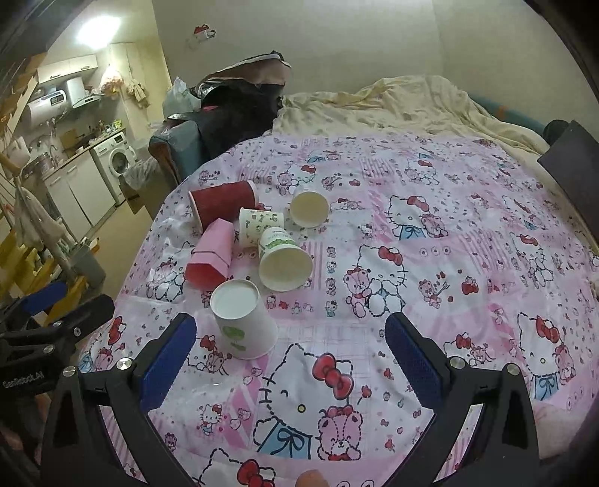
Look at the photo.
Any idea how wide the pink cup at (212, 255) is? Maybe 6.1 cm.
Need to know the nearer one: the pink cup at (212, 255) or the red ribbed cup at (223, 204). The closer one is the pink cup.
